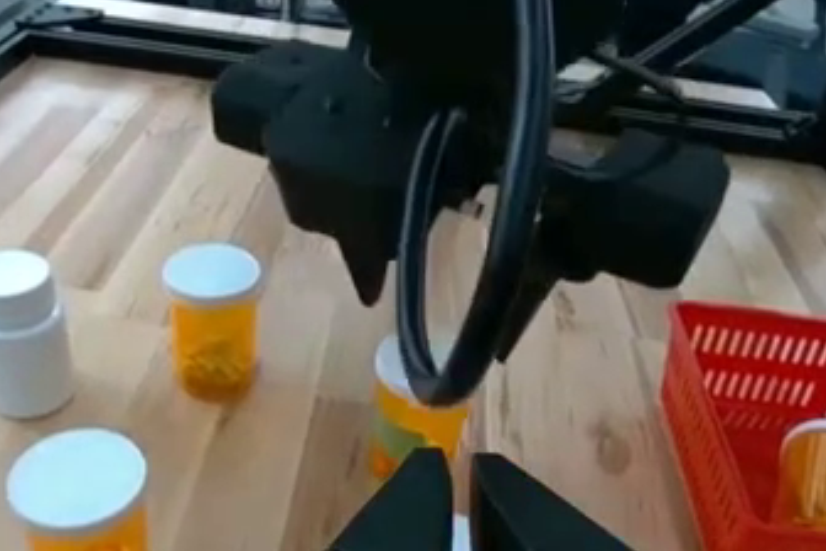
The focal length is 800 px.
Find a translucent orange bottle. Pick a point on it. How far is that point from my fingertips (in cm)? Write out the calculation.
Where the fingertips would meet: at (467, 494), depth ≈ 11.0 cm
Translucent orange bottle: at (79, 475), depth ≈ 26.8 cm
Ahead = object depth - fingertip depth = 26.8 - 11.0 = 15.8 cm
Right of the fingertips ≈ -11.6 cm
Down from the fingertips ≈ 2.2 cm
Straight-line distance = √(ahead² + right² + down²) = √(15.8² + (-11.6)² + 2.2²) = 19.7 cm
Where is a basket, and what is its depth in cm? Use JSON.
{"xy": [768, 370], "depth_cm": 42.2}
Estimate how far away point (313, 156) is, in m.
0.227
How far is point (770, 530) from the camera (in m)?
0.309
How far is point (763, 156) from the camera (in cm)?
71.7
